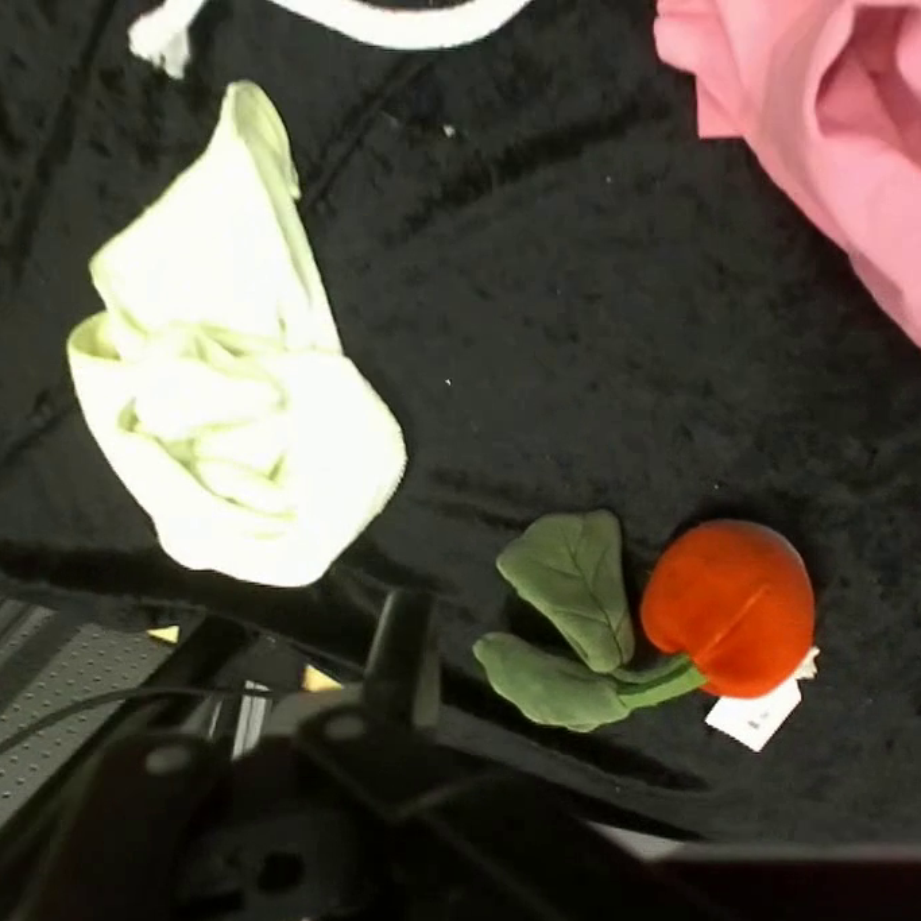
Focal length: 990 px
Q: In a right-to-left scan of the image, is the red plush met after or before the midpoint?
A: before
Q: Sorting the image centre and the red plush by x ascending, which comes first, the centre or the object?
A: the centre
